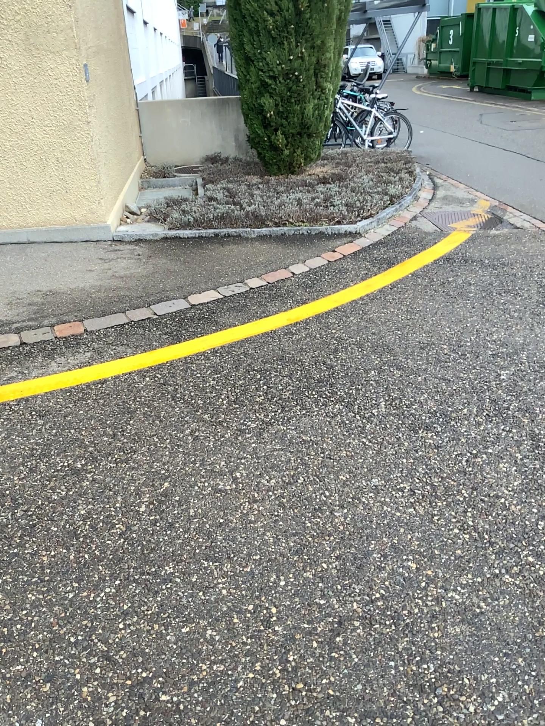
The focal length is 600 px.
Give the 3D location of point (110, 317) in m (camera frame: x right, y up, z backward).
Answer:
(-0.97, 0.23, -3.62)

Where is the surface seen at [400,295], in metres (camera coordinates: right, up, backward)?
(0.85, 0.40, -3.96)

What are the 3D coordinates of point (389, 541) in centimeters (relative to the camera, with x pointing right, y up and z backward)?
(39, -61, -198)

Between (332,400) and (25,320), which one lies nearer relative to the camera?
(332,400)

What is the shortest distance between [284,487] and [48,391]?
130 cm

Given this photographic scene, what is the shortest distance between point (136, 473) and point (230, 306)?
1.69 meters

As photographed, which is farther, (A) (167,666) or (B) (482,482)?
(B) (482,482)

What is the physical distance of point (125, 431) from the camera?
255cm

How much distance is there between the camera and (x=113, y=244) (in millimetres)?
4863

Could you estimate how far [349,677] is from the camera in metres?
1.57

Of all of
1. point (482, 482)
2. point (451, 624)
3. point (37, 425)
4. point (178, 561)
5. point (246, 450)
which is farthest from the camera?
point (37, 425)

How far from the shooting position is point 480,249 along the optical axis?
4746 millimetres

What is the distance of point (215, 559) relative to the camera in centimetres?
192

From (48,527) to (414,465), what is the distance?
1.36m

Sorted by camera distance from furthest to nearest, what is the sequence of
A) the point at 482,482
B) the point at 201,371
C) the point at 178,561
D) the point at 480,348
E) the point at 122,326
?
the point at 122,326 > the point at 480,348 > the point at 201,371 > the point at 482,482 > the point at 178,561

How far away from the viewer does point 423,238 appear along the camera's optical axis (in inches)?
195

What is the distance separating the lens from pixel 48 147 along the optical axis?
4.59 m

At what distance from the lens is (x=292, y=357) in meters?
3.17

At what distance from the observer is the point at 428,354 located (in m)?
3.20

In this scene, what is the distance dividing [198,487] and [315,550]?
0.51 m

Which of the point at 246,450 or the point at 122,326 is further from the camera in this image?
the point at 122,326

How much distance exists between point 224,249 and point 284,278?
77 centimetres

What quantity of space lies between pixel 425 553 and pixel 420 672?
1.38 feet
